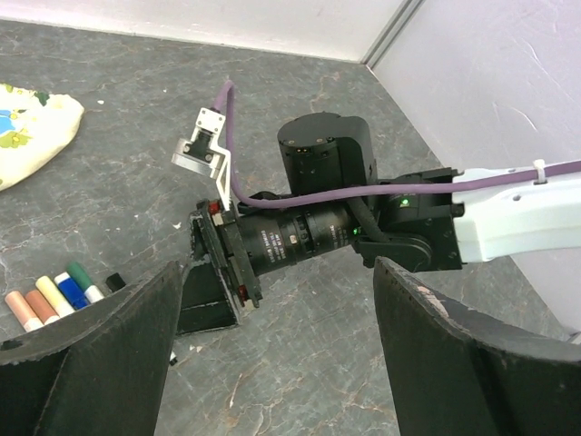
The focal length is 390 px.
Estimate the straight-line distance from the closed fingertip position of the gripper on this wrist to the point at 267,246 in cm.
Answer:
17.3

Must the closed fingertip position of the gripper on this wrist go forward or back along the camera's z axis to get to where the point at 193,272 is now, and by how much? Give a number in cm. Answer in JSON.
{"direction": "forward", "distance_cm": 17.4}

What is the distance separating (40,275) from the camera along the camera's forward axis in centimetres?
35.4

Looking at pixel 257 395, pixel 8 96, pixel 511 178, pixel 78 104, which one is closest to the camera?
pixel 511 178

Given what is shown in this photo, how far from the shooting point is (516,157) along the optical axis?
754mm

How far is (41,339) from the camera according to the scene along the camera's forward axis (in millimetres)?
78

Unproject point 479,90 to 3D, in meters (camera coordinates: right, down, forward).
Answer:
(0.378, -0.255, 0.787)

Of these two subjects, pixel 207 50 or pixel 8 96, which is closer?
pixel 8 96

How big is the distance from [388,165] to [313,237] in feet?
1.491

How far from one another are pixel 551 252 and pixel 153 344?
81.1 cm

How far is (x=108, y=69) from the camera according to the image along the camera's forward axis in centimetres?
54.0

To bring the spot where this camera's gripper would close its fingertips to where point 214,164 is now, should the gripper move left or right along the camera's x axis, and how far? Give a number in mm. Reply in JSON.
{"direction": "left", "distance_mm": 56}

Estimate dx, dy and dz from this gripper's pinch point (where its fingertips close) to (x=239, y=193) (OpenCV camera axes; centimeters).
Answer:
(-3.9, -4.1, 19.2)

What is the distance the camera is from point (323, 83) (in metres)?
0.792

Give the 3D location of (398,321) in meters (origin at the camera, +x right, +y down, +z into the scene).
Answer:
(0.032, 0.031, 0.117)

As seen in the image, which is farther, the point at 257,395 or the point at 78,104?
the point at 78,104

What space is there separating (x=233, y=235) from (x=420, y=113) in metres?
0.719

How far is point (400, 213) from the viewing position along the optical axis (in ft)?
0.986

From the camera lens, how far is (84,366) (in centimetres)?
7.4

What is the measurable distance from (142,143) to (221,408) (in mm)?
326

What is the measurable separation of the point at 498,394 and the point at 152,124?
528 millimetres

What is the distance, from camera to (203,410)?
1.164ft

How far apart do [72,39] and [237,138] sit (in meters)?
0.266

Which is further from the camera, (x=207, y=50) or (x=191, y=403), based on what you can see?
(x=207, y=50)

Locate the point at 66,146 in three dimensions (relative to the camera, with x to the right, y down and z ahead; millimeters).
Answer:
(-256, -81, 441)

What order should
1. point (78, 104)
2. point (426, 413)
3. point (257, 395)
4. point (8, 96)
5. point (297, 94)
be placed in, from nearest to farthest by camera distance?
point (426, 413), point (257, 395), point (8, 96), point (78, 104), point (297, 94)

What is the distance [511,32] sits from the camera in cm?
72.9
